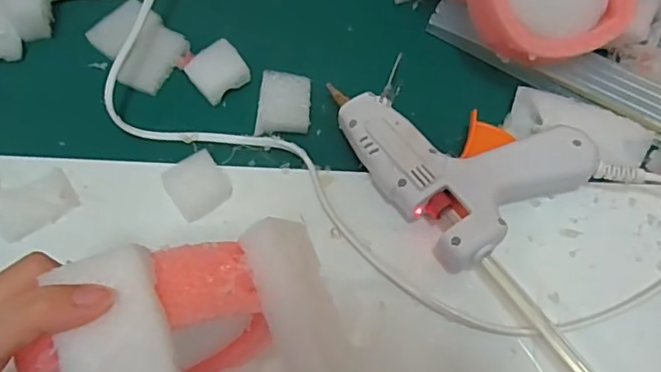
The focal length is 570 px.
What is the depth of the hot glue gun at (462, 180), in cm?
33.0
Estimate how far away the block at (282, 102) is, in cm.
35.3
